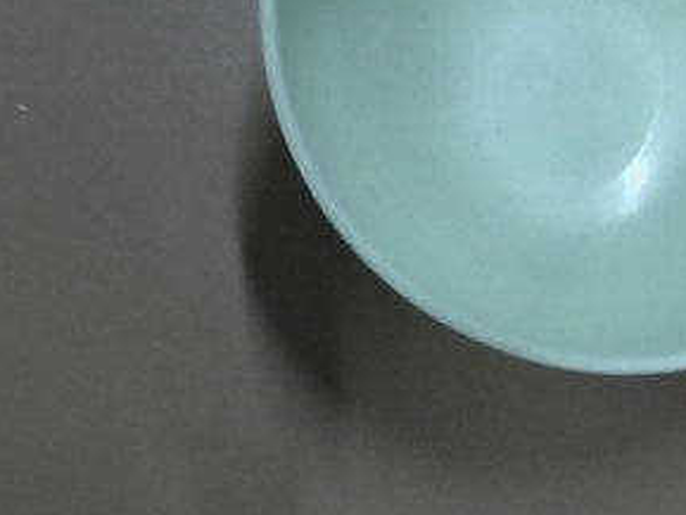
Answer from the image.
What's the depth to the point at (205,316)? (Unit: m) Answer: roughly 0.250m
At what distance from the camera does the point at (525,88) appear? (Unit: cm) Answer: roughly 25.4cm
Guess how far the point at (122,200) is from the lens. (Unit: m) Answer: roughly 0.251m
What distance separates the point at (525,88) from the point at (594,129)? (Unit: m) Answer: roughly 0.018m
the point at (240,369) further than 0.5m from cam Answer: no
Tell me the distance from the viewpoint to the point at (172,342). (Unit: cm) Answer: roughly 24.9cm
